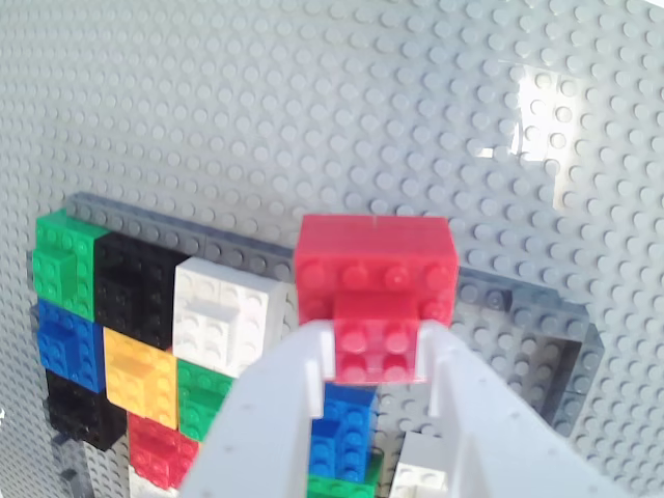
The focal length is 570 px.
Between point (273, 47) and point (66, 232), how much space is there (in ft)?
0.328

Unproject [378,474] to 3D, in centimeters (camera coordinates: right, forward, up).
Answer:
(0.5, 18.3, -8.7)

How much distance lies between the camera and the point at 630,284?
0.529 feet

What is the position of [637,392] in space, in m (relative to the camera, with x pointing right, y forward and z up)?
(0.095, 0.167, -0.057)

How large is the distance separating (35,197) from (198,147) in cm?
9.3

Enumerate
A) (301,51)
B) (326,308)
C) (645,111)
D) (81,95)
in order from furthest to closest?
(81,95) > (301,51) > (645,111) > (326,308)

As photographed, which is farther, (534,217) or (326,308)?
(534,217)

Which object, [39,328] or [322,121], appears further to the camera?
[39,328]

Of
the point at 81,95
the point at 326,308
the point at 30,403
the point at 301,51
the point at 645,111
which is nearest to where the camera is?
the point at 326,308

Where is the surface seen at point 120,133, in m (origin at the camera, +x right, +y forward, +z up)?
(-0.091, 0.192, 0.035)

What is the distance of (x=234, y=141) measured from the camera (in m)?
0.181

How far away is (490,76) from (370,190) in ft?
0.167

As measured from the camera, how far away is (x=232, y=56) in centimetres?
17.5

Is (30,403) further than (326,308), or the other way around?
(30,403)

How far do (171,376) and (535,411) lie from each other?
12.6cm

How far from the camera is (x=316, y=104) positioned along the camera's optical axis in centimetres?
17.3

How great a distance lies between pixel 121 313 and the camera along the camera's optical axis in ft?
0.556

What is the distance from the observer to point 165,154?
18.9 centimetres

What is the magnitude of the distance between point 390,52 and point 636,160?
0.269ft

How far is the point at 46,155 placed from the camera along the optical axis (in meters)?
0.201

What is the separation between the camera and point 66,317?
188mm

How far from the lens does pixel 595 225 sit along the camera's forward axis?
0.527 feet

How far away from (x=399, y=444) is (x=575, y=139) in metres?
0.120
